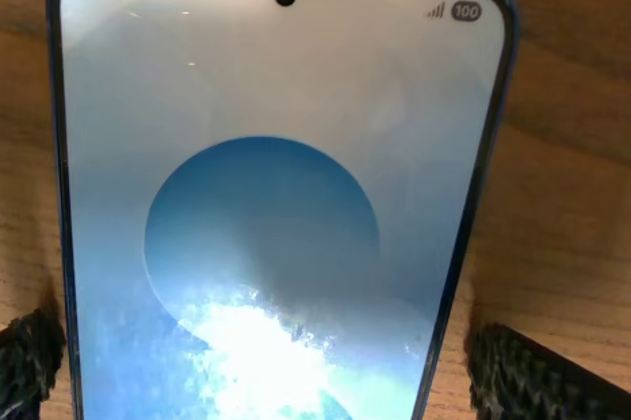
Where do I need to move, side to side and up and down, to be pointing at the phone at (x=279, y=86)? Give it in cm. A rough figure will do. 0 centimeters to the right and 6 centimeters up, roughly.
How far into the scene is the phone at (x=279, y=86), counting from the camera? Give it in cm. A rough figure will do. I'd say 8 centimeters.
